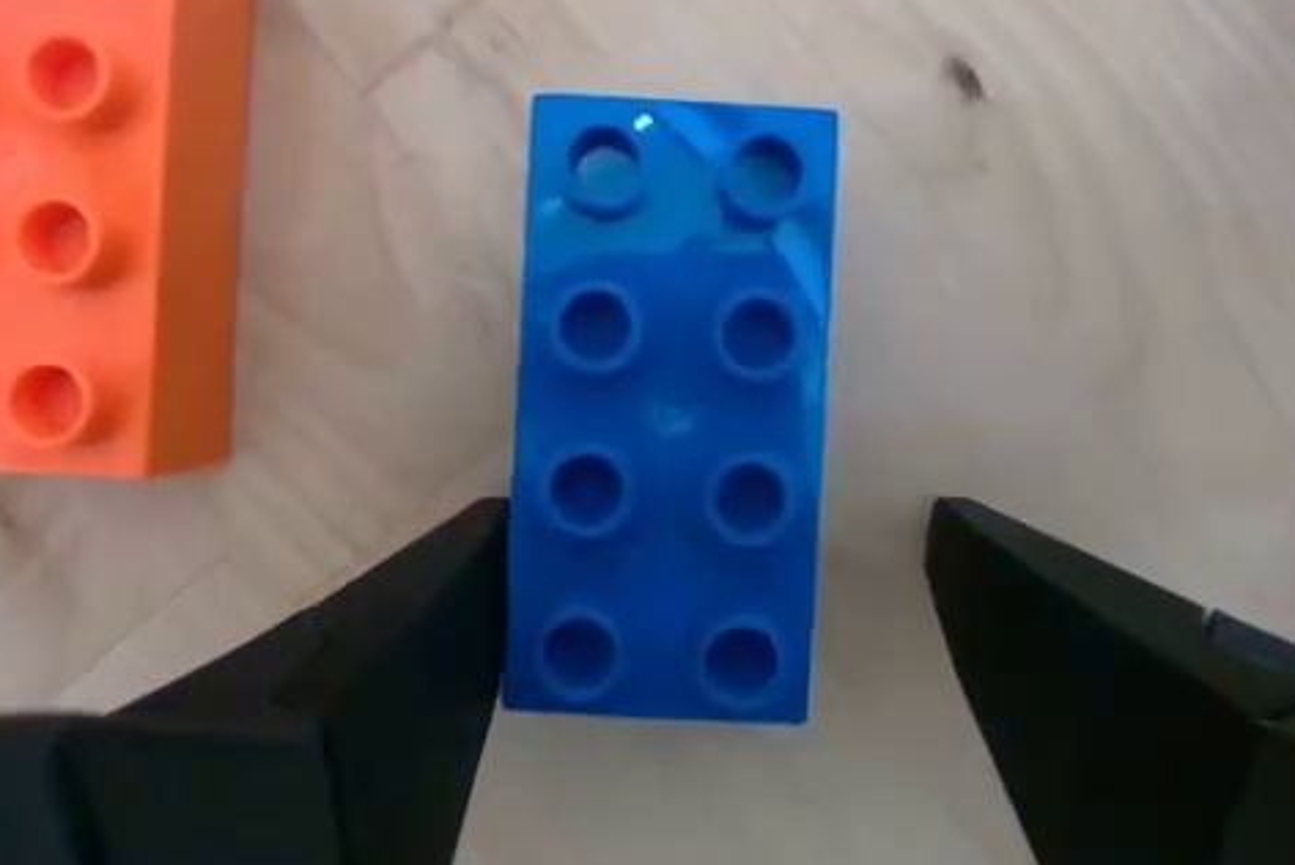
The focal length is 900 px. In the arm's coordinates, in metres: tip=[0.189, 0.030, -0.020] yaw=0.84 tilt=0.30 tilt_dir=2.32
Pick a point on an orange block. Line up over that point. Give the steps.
Orange block: at (42, 185)
Where the gripper would land: (719, 533)
Error right in the picture ≈ -0.067 m
Error up in the picture ≈ 0.038 m
Picture right, in the arm's axes = (cos(yaw), sin(yaw)) = (cos(0.84), sin(0.84)) = (0.667, 0.745)
Picture up, in the arm's axes = (-sin(yaw), cos(yaw)) = (-0.745, 0.667)
Move = error right × picture right + error up × picture up = -0.067 × (0.667, 0.745) + 0.038 × (-0.745, 0.667) = (-0.073, -0.025) m
New position = tip + move = (0.189, 0.030) + (-0.073, -0.025) = (0.116, 0.005) m
Length of the move = √((-0.073)² + (-0.025)²) = 0.077 m
Lined up already (within 0.02 m)? 0.077 ≥ 0.02, so no
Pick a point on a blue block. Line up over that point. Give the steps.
Blue block: at (673, 405)
Where the gripper would land: (719, 533)
Error right in the picture ≈ -0.008 m
Error up in the picture ≈ 0.017 m
Picture right, in the arm's axes = (cos(yaw), sin(yaw)) = (cos(0.84), sin(0.84)) = (0.667, 0.745)
Picture up, in the arm's axes = (-sin(yaw), cos(yaw)) = (-0.745, 0.667)
Move = error right × picture right + error up × picture up = -0.008 × (0.667, 0.745) + 0.017 × (-0.745, 0.667) = (-0.018, 0.005) m
New position = tip + move = (0.189, 0.030) + (-0.018, 0.005) = (0.171, 0.035) m
Length of the move = √((-0.018)² + 0.005²) = 0.019 m
Lined up already (within 0.02 m)? 0.019 < 0.02, so yes
